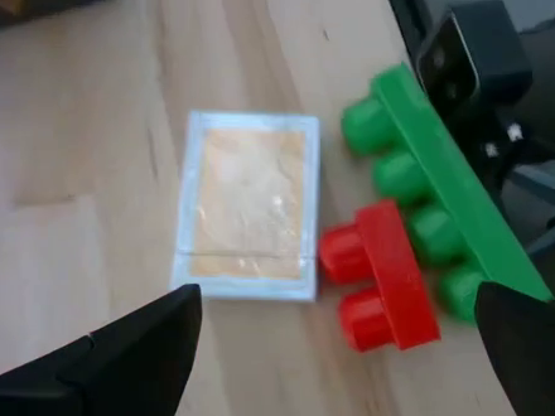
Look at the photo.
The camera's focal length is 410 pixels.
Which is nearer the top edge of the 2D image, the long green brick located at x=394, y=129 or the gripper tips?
The long green brick located at x=394, y=129

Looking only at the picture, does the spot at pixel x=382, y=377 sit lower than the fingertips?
Yes

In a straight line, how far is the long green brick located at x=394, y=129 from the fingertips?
Roughly 11.5 cm

